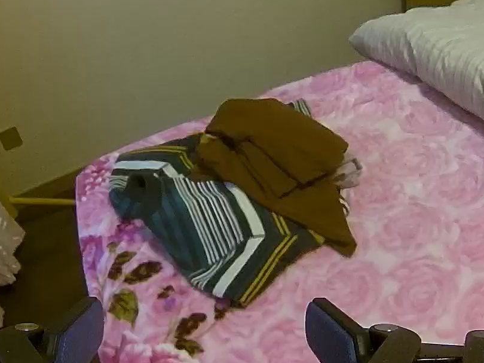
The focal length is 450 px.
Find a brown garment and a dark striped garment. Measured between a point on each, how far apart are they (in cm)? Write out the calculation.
Brown garment: at (260, 145), depth ≈ 75.4 cm
Dark striped garment: at (224, 243), depth ≈ 66.8 cm
Difference across the image ≈ 16.9 cm
Depth difference = 75.4 − 66.8 = 8.6 cm
Distance = √(difference across the image² + depth difference²) = √(16.9² + 8.6²) = 19.0 cm
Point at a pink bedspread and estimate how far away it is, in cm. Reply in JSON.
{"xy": [460, 250], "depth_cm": 58.8}
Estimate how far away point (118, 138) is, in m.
1.848
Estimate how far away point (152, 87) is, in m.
1.741
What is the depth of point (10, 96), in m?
1.596
